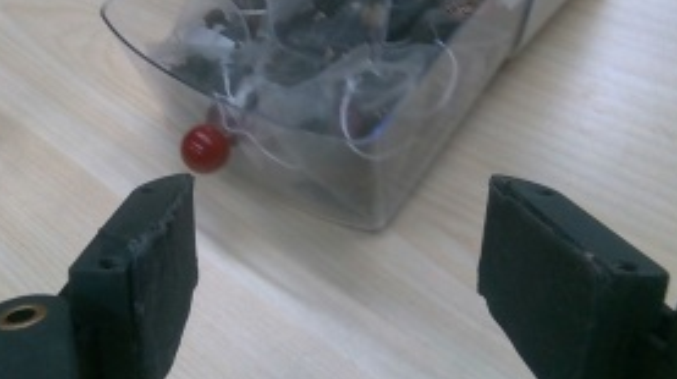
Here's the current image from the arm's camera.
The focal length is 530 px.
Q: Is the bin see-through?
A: Yes, it's clear plastic.
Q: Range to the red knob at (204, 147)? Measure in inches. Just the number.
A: 7.2
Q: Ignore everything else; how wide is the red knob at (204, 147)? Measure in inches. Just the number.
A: 0.7
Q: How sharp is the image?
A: Somewhat soft and blurry.
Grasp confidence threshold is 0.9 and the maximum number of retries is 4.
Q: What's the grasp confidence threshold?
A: The grasp confidence threshold is 0.9.
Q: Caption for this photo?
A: A gripper's dark jaws are open in front of a clear plastic bin of assorted items on a pale wood-grain surface.
